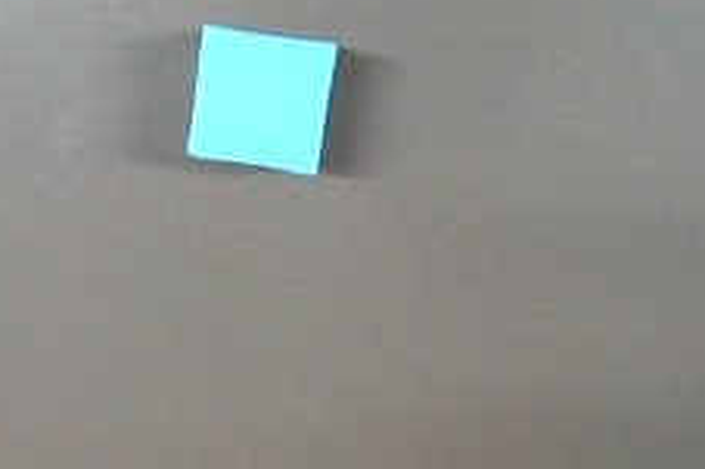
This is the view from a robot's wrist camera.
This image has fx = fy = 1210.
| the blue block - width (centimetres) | 5.8 |
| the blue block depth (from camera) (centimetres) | 53.8 |
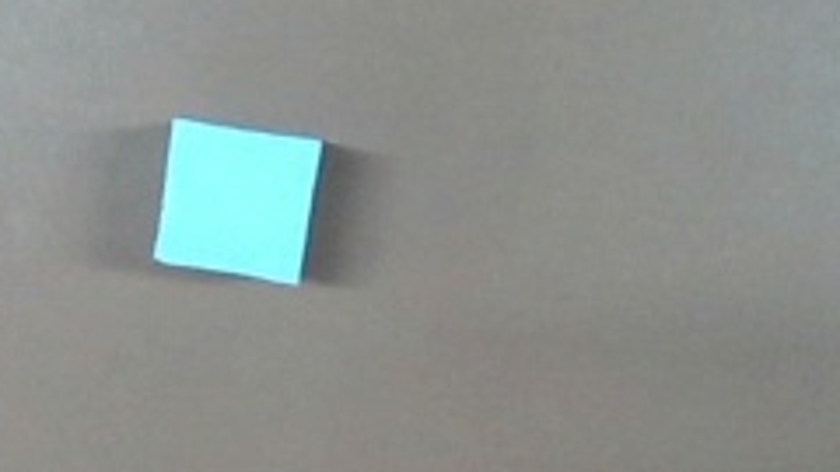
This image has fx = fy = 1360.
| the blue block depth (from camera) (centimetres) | 55.0 |
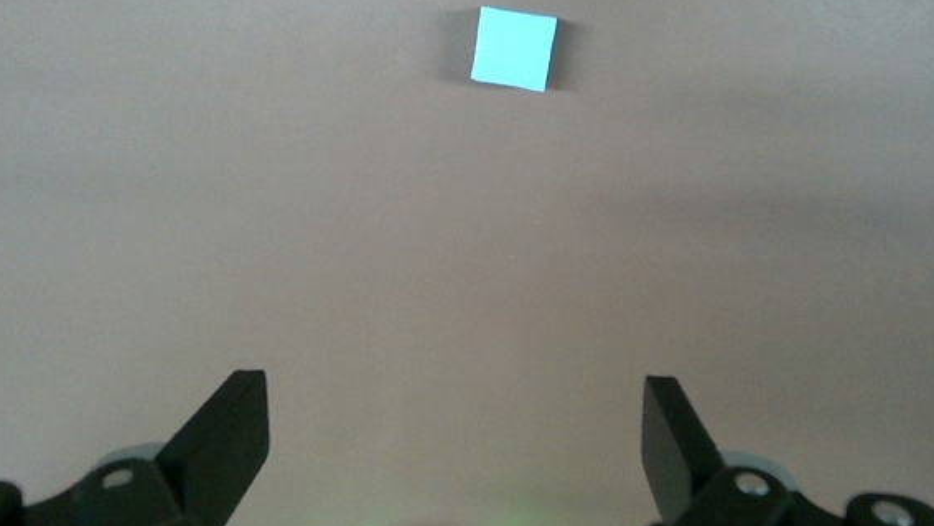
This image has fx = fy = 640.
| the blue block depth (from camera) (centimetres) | 50.3 |
